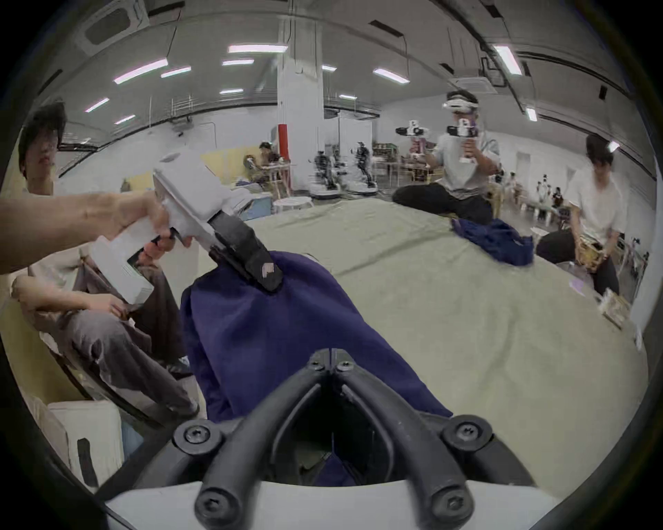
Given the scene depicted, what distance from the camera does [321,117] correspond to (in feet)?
12.09

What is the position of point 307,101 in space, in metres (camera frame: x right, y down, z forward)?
(-0.548, -3.674, 3.392)

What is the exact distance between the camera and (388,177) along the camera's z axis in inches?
248.23

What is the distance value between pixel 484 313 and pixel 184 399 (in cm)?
97.5

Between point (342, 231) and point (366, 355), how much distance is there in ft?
1.97

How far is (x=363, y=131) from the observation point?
456.0 centimetres

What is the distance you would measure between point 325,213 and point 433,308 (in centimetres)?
74.3

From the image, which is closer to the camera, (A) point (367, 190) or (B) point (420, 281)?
(B) point (420, 281)

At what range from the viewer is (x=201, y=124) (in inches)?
203.01

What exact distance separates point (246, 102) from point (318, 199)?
6724mm

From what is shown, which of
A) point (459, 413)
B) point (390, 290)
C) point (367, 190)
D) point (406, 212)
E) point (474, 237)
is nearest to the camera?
point (459, 413)

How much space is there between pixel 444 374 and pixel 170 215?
432mm

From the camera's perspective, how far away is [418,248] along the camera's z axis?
1.921ft

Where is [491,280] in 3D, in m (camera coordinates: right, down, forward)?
(0.426, 0.040, 0.409)

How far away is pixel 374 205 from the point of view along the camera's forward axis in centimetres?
111.0

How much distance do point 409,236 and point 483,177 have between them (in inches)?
30.60

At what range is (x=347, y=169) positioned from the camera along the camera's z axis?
3834mm

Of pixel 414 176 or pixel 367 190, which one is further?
pixel 414 176

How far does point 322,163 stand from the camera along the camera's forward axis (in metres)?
3.50

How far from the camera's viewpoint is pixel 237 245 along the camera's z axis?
20.3cm

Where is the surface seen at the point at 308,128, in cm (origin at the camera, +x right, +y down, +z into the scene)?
(-52.8, -308.8, 373.0)

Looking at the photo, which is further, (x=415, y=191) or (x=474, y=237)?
(x=415, y=191)

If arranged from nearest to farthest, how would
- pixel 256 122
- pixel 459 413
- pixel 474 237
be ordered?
pixel 459 413
pixel 474 237
pixel 256 122
